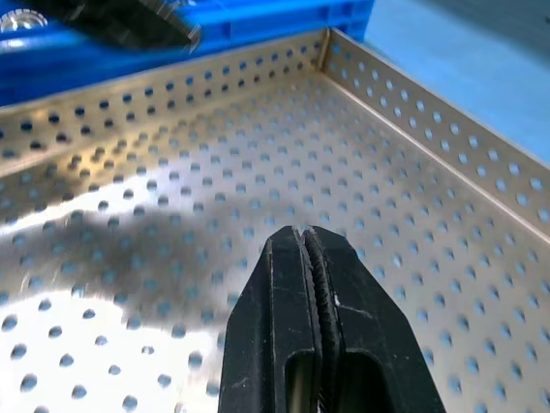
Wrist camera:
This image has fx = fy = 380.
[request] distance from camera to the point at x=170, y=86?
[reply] Around 25.9 cm.
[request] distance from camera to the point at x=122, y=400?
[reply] Around 15.3 cm.
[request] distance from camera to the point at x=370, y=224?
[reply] Around 23.3 cm.
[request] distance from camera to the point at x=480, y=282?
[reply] Around 21.6 cm.
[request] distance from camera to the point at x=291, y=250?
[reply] Around 8.1 cm.
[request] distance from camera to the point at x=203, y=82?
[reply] Around 27.2 cm.
